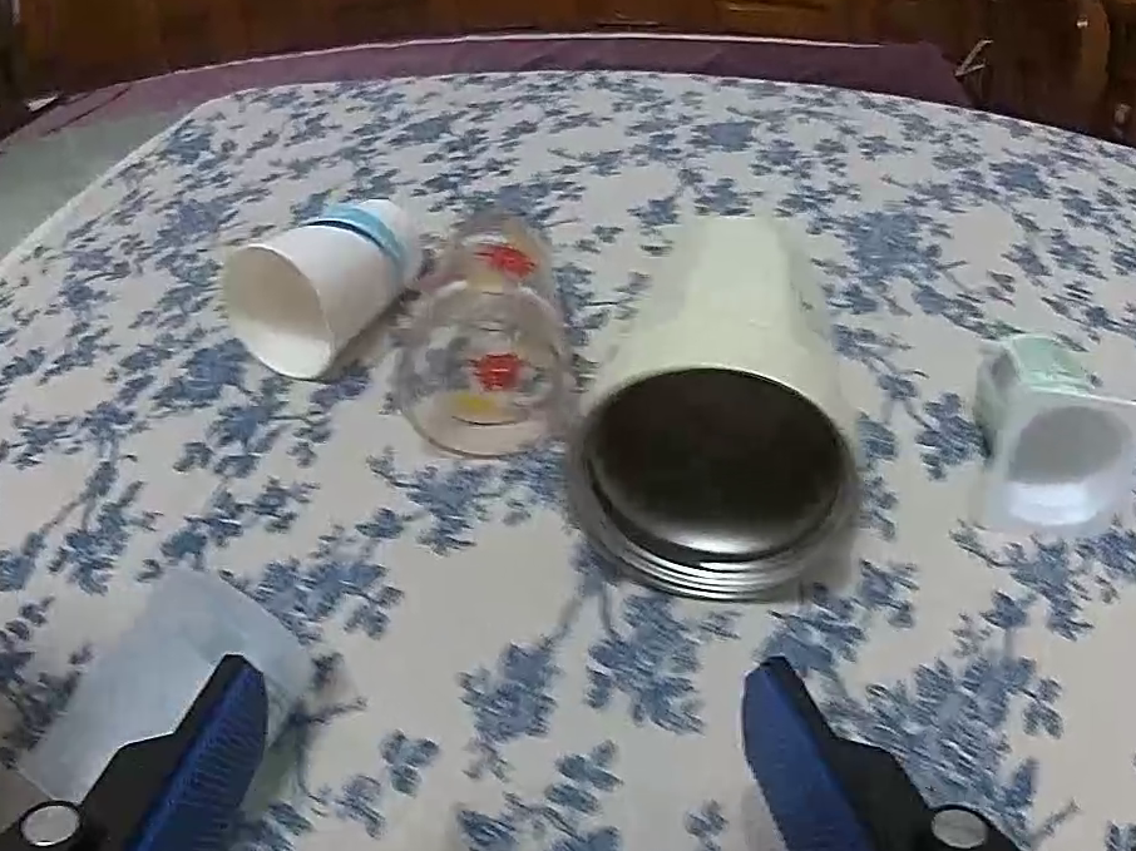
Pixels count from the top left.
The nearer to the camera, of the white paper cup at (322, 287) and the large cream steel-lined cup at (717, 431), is the large cream steel-lined cup.
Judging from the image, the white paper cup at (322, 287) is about 10 centimetres long.
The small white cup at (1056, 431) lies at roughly 22 centimetres from the camera.
